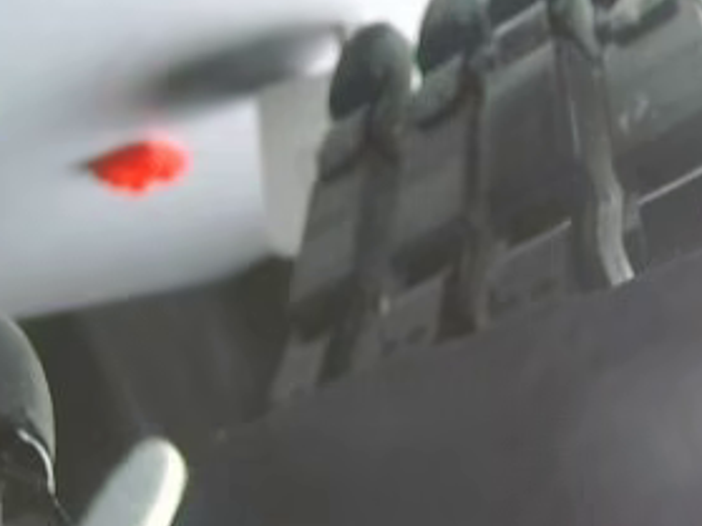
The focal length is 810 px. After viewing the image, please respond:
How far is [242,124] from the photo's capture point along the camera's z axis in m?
0.411

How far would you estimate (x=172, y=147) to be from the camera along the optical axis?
40.7 centimetres

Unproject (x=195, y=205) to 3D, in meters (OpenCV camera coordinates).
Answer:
(-0.102, -0.038, 0.536)

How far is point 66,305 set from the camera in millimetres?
740

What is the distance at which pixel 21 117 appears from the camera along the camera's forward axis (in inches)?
12.62

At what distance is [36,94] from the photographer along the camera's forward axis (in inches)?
11.94

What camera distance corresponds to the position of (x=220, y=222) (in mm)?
613

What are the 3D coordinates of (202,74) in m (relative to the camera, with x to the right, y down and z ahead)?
(-0.061, -0.078, 0.334)

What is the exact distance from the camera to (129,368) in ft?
2.536

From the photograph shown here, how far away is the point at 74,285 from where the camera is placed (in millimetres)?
673

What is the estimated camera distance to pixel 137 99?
33.8cm

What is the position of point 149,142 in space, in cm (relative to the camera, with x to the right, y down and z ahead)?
(-9.6, -5.8, 39.1)
